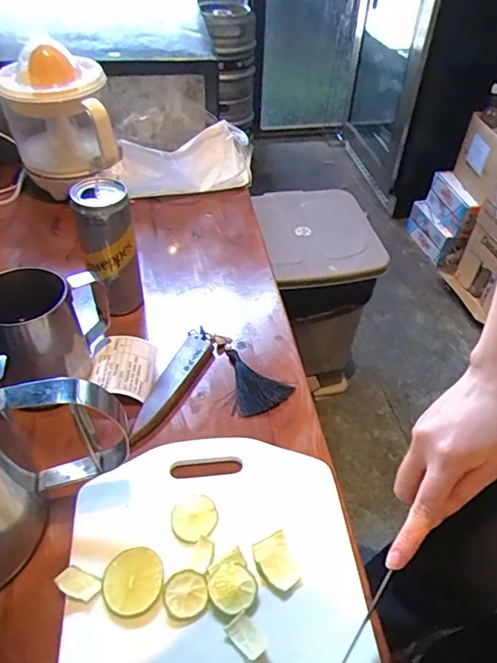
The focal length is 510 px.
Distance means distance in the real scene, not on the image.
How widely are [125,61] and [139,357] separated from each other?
1.701 feet

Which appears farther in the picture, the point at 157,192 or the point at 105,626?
the point at 157,192

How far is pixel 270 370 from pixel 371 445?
0.890 meters

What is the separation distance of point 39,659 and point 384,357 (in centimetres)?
135.1

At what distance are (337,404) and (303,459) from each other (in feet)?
3.225

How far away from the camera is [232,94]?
7.230ft

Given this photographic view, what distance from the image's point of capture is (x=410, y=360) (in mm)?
1584

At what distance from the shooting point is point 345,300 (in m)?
1.154

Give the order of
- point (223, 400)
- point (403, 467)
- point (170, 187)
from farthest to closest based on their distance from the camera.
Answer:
point (170, 187) > point (223, 400) > point (403, 467)

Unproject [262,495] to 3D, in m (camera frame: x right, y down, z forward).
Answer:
(0.012, 0.136, 0.424)

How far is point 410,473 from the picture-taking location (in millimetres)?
375

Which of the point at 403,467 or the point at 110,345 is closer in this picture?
the point at 403,467

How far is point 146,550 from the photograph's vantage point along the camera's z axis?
389 millimetres

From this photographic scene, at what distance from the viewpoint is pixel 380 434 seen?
4.476 feet

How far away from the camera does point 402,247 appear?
6.692 feet

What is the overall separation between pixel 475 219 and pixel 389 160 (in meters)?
0.488

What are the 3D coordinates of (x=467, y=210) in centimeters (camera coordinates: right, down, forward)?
(74.9, -41.2, 175.0)

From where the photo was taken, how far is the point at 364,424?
4.515 feet

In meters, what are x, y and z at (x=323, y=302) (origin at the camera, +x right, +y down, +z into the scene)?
(0.165, -0.064, 1.124)

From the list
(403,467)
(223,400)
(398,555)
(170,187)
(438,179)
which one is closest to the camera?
(398,555)

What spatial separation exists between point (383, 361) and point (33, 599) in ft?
4.336

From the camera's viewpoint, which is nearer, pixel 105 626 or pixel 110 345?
pixel 105 626

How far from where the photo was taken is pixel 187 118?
86.2cm
